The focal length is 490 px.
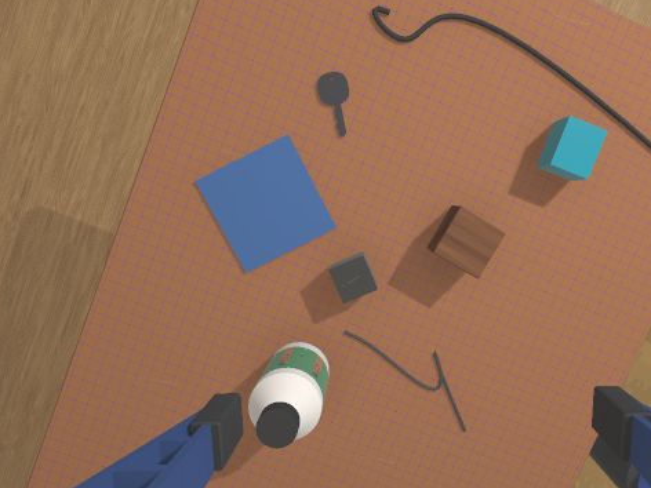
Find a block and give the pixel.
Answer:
(465, 240)

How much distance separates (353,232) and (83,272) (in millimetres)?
1100

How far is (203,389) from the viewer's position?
1.576 feet

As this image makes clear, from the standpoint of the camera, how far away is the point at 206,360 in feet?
1.567

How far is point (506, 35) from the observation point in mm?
422

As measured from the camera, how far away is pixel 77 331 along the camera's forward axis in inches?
53.76

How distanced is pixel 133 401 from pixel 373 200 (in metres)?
0.297

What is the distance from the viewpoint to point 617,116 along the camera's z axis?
1.374 feet

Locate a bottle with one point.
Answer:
(290,394)

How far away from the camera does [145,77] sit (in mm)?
1290

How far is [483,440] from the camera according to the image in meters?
0.462

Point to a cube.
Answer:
[353, 277]

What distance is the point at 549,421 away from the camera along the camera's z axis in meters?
0.454

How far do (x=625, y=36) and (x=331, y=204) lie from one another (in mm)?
308

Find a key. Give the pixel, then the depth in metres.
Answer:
[334, 95], 0.442 metres

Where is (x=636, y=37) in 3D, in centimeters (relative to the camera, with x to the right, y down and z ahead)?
(28.3, -18.8, 41.6)

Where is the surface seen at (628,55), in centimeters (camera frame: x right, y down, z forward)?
(27.7, -17.2, 41.8)

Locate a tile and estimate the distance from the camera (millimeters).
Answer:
[266,203], 456 millimeters
